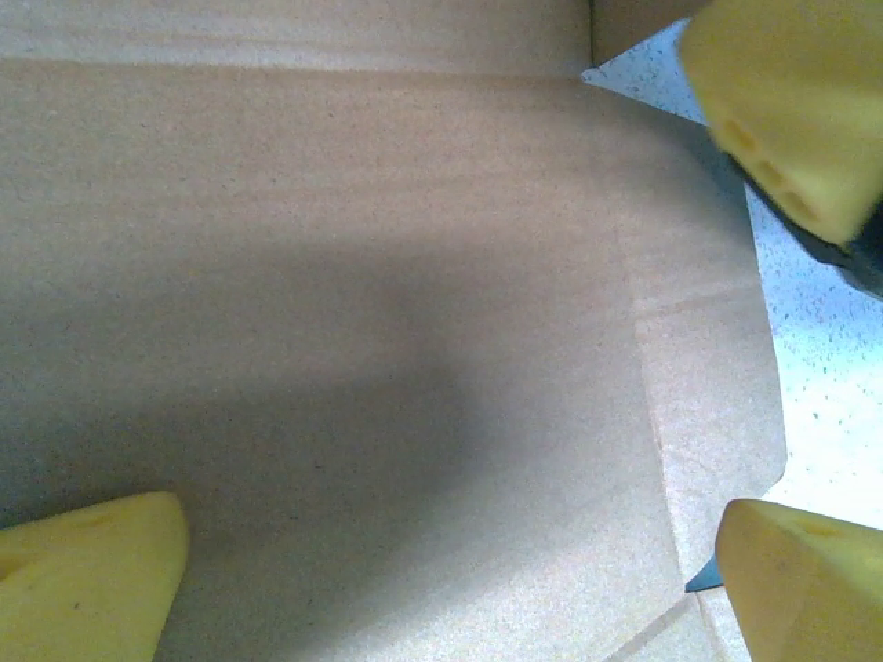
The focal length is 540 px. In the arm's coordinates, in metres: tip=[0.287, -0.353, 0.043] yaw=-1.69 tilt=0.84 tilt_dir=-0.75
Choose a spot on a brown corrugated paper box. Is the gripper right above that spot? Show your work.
Brown corrugated paper box: pixel (400, 295)
Going straight down, the gripper lands at: (375, 505)
Offset right in the picture ≈ 0.004 m
Offset up in the picture ≈ 0.047 m
Picture right, in the arm's axes = (cos(yaw), sin(yaw)) = (cos(-1.69), sin(-1.69)) = (-0.119, -0.993)
Picture up, in the arm's axes = (-sin(yaw), cos(yaw)) = (0.993, -0.119)
Move = offset right × picture right + offset up × picture up = 0.004 × (-0.119, -0.993) + 0.047 × (0.993, -0.119) = (0.046, -0.010) m
New position = tip + move = (0.287, -0.353) + (0.046, -0.010) = (0.333, -0.363) m
Length of the move = √(0.046² + (-0.010)²) = 0.047 m
Lined up (within 0.02 m)? 0.047 ≥ 0.02, so no
